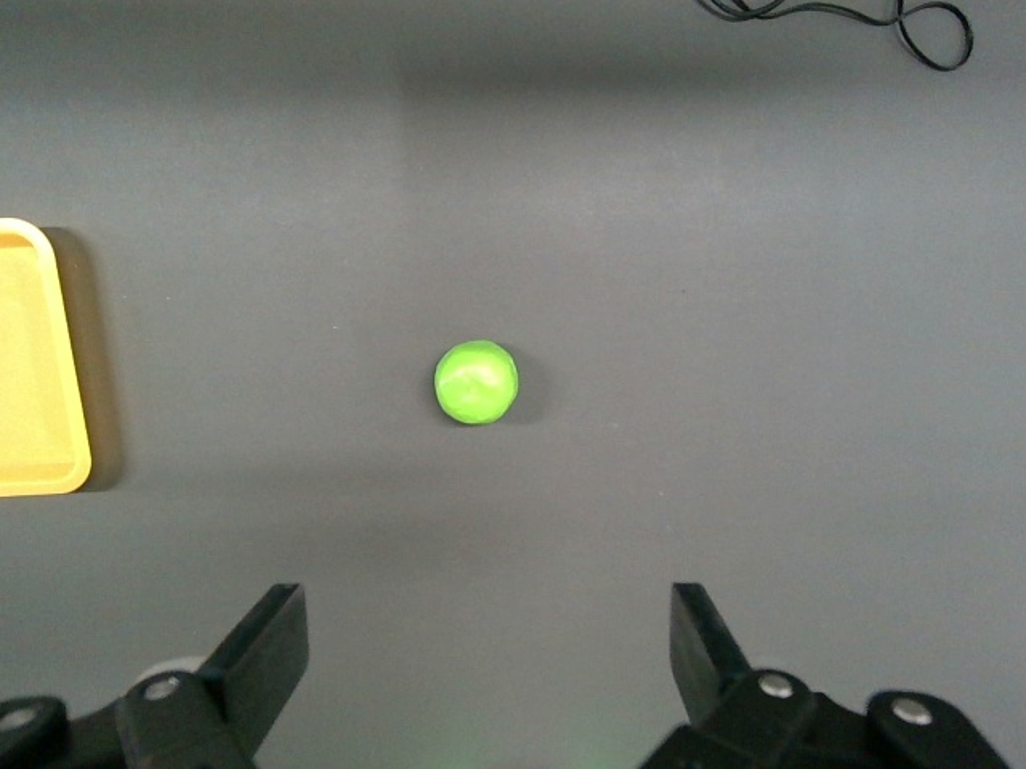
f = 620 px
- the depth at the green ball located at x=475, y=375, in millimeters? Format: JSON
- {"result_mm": 543}
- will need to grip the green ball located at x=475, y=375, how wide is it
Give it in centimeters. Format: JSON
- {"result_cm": 7.3}
